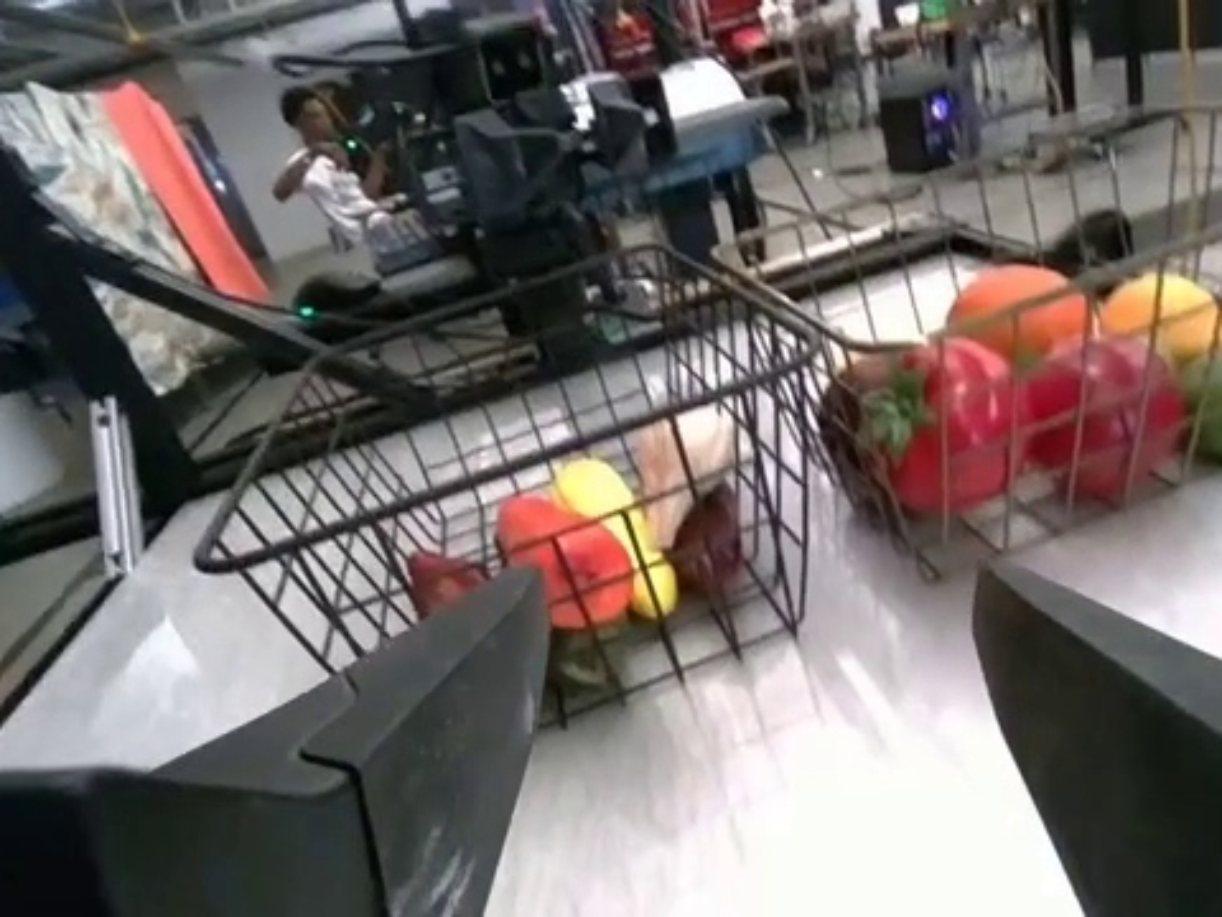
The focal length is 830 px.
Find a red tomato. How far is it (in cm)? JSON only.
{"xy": [1101, 370], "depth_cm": 34.3}
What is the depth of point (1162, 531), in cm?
34.9
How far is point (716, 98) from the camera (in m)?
1.244
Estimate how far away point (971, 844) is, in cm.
24.6
